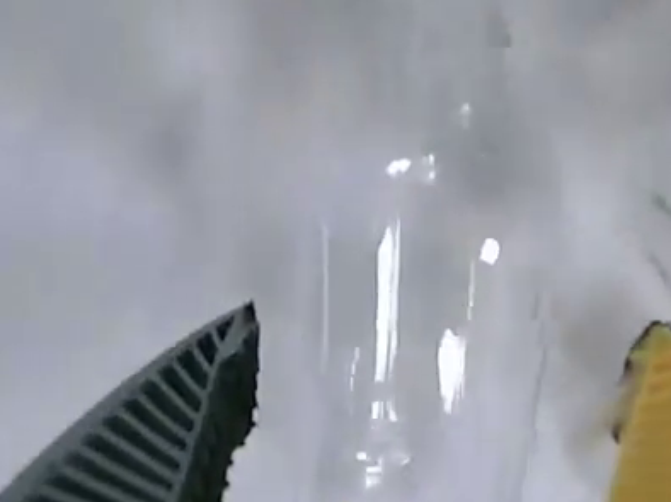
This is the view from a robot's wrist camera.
depth from camera for point <63, 412>
No need to be exact.
Answer: 17cm
how far away is point <411, 194> from the camera in this shot
No need to be exact.
Answer: 15cm
Camera distance of point <188, 245>? No need to be exact.
Answer: 15cm
Does point <109, 370> or point <79, 62> sit farther from the camera?
Answer: point <109, 370>
Give me the range from the camera to point <625, 82>. No need to be exact.
Answer: 14cm
i need the depth for point <382, 285>
No need to be exact.
Answer: 16cm
